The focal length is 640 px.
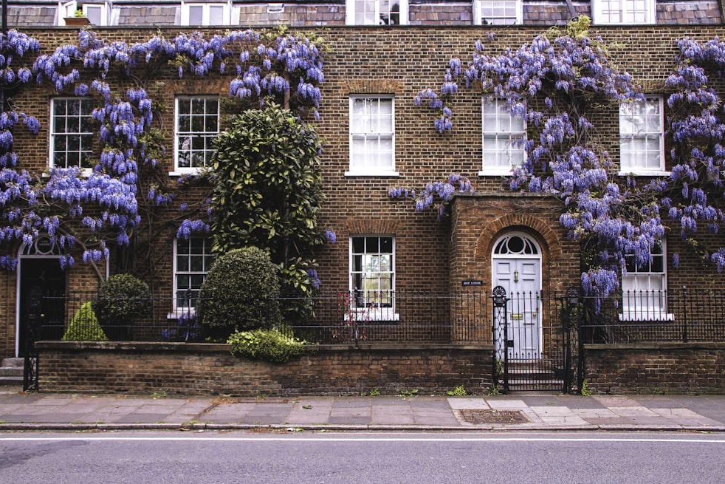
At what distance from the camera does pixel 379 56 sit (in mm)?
16098

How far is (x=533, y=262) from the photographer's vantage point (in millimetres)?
14744

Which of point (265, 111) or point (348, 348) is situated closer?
point (348, 348)

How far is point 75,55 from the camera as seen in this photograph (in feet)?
51.8

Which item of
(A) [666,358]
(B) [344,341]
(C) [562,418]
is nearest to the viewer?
(C) [562,418]

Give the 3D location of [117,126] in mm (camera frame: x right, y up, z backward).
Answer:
(-5860, 2749, -15375)

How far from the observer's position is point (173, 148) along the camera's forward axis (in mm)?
15996

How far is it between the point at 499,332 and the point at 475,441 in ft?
13.1

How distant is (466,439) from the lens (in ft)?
29.8

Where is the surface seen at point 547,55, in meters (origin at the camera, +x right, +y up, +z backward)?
(4.51, 4.56, -15.69)

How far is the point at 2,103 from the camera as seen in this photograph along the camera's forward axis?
622 inches

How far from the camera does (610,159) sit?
1539 centimetres

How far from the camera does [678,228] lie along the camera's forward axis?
50.9 feet

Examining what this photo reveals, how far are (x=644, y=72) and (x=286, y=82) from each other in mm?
8859

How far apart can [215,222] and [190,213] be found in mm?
1368

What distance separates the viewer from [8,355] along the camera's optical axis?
15.3 meters

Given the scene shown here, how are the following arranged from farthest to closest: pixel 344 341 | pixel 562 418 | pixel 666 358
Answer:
1. pixel 344 341
2. pixel 666 358
3. pixel 562 418

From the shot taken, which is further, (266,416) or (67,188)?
(67,188)

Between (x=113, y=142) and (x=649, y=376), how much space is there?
13.1m

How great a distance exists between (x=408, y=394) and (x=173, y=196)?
767 cm

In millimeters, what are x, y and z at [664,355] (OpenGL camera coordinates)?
(5785, -2167, -12314)

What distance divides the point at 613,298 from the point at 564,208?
2655 mm

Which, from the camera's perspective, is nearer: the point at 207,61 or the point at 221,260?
the point at 221,260
